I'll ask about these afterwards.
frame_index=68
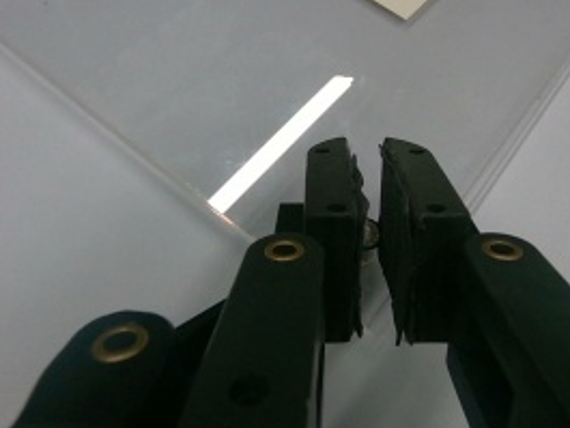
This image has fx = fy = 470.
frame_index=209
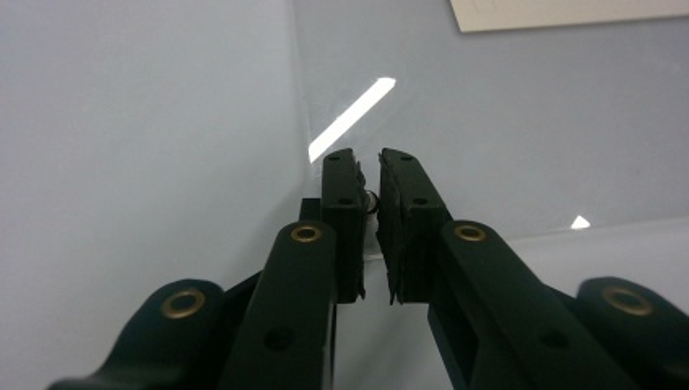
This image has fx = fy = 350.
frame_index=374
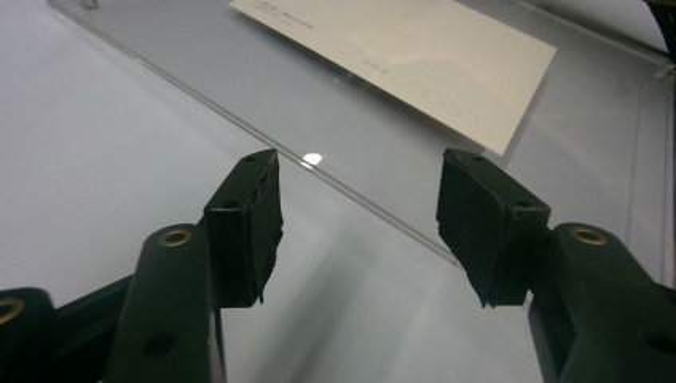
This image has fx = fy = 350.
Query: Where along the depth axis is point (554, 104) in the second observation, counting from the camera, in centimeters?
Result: 13.8 cm
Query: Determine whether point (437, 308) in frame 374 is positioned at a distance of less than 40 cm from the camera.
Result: yes
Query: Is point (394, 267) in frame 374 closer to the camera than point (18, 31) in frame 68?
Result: no
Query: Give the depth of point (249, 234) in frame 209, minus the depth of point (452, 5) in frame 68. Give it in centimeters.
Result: -3.6 cm
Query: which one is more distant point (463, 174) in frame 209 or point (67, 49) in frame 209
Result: point (67, 49) in frame 209
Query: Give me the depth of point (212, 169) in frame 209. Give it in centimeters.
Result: 12.2 cm
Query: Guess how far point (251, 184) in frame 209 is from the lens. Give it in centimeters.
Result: 12.0 cm
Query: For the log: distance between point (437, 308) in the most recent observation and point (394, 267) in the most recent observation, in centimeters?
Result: 3.4 cm
